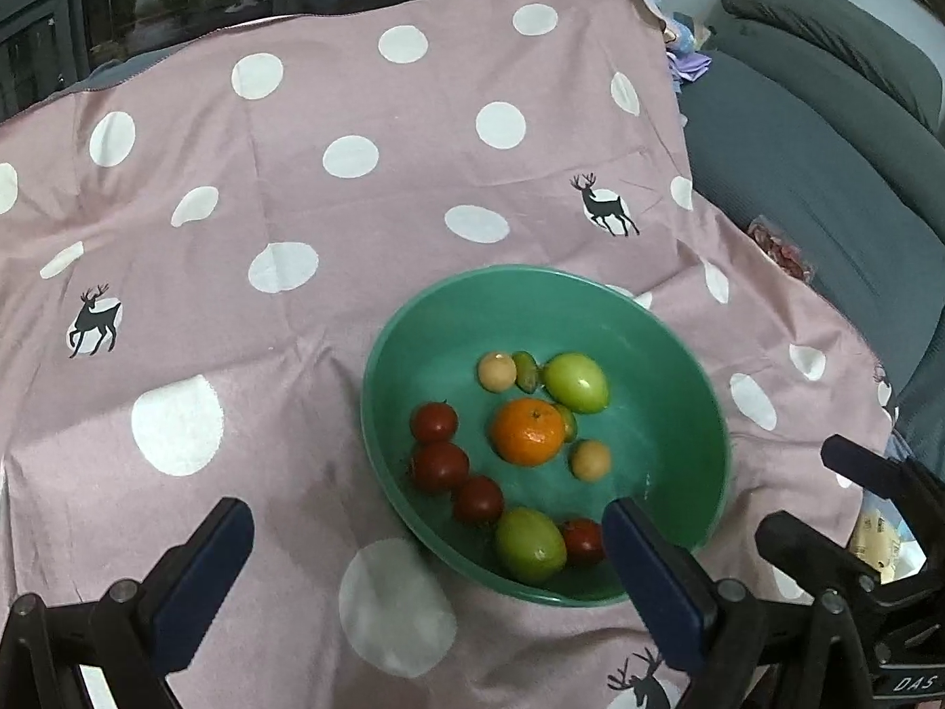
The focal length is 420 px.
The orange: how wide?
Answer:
4.6 centimetres
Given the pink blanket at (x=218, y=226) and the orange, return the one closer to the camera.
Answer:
the orange
